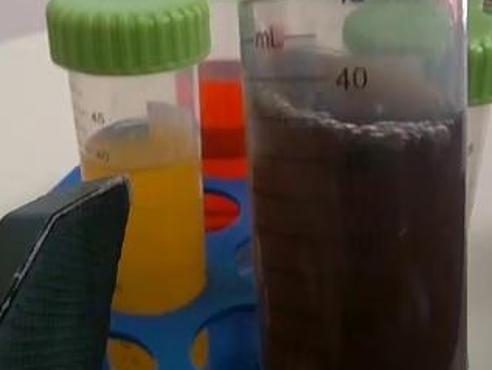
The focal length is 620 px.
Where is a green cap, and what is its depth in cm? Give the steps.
Pixel: (123, 28)
Edge pixels: (48, 29), (208, 29)
Apparent span = 208 − 48 = 160 px
Actual span ≈ 3.3 cm
Depth = focal length × actual span / apparent span = 620 × 3.3 / 160 = 12.8 cm
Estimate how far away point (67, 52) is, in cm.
12.5
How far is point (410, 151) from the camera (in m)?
0.075
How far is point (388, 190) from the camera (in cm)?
7.5
